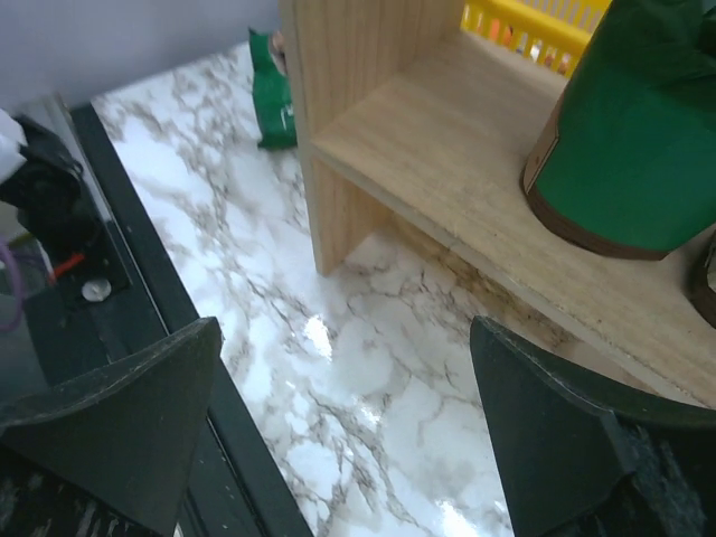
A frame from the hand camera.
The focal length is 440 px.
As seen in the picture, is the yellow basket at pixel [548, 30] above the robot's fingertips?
yes
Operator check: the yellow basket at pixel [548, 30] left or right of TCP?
right
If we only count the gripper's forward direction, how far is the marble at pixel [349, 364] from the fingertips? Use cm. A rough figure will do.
14
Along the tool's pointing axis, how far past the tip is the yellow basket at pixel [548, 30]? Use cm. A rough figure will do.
32
